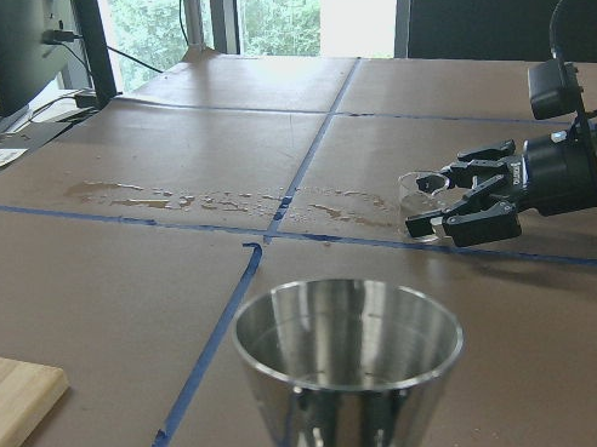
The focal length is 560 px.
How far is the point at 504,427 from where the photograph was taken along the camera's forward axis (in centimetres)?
36.9

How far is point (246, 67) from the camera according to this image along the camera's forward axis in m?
1.23

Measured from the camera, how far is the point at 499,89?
3.387 feet

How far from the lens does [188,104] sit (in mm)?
1001

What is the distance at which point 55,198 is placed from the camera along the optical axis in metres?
0.69

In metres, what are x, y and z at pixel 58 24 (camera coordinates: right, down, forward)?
(-0.452, -0.375, 1.058)

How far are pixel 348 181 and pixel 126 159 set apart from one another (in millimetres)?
314

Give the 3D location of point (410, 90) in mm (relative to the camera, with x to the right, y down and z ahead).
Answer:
(207, -247, 1042)

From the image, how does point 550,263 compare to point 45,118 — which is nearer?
point 550,263

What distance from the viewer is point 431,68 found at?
1.18m

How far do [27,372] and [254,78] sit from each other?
33.78 inches

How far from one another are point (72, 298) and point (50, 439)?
0.16m

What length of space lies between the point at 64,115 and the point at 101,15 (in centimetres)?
21.0

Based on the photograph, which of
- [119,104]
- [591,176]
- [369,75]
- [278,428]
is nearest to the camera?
[278,428]

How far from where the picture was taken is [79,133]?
883 mm

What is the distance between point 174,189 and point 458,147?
0.40 meters

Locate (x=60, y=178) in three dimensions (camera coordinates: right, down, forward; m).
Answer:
(-0.310, -0.058, 0.731)

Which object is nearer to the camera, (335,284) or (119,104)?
(335,284)

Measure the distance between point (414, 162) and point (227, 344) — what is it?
40.9 cm

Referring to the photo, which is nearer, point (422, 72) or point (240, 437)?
point (240, 437)

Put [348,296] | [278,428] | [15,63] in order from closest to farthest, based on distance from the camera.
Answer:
1. [278,428]
2. [348,296]
3. [15,63]

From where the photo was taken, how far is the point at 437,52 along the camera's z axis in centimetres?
164.5

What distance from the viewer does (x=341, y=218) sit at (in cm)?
62.1
